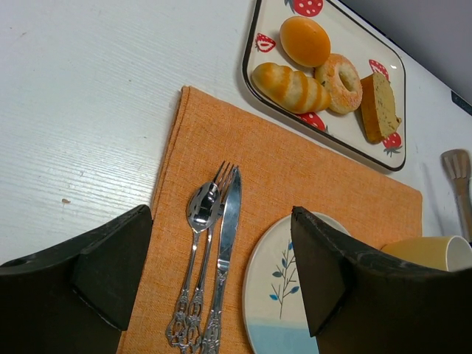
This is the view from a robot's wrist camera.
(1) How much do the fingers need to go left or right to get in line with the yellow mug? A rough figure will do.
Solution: Right: 311mm
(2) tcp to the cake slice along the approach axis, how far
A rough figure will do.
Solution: 296mm
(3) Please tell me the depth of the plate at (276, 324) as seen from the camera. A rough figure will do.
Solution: 329mm
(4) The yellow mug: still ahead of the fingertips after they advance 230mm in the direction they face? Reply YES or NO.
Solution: NO
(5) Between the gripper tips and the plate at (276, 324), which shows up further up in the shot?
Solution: The gripper tips
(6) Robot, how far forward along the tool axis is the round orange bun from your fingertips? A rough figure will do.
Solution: 333mm
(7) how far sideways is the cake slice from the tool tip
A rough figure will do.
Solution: Right: 252mm
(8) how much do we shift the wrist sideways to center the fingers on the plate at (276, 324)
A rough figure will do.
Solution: Right: 58mm
